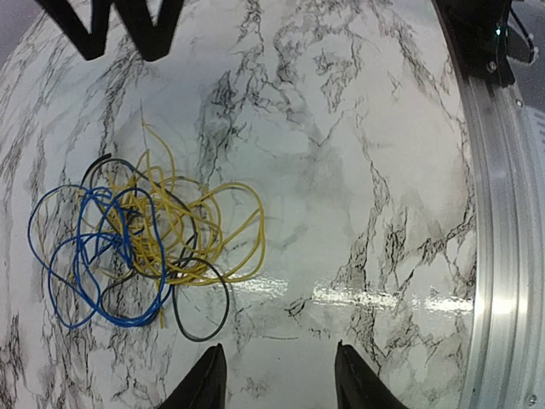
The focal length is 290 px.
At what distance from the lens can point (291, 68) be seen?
0.752 feet

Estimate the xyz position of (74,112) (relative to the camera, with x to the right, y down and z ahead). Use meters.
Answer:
(-0.217, -0.105, 0.242)

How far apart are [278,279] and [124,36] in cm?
32.8

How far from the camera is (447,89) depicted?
214 millimetres

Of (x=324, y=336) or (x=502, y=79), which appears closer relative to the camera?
(x=324, y=336)

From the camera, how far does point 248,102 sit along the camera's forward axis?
22.2 centimetres

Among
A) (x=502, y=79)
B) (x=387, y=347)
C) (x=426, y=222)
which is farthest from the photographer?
(x=502, y=79)

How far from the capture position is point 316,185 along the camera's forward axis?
0.197 meters

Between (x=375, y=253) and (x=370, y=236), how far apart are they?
1.2 centimetres

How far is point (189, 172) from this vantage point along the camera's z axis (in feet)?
0.681

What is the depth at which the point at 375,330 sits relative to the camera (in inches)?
6.57

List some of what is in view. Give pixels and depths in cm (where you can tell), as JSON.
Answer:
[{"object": "rail", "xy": [501, 256], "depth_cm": 17.2}, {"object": "cables", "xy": [145, 238]}]

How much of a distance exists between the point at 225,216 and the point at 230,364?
0.100 meters

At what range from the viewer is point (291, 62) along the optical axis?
0.232m

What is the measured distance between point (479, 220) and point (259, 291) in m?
0.171

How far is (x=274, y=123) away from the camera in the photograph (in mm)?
214

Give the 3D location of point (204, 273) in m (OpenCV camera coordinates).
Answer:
(-0.049, 0.042, 0.186)

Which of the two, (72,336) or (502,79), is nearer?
(72,336)
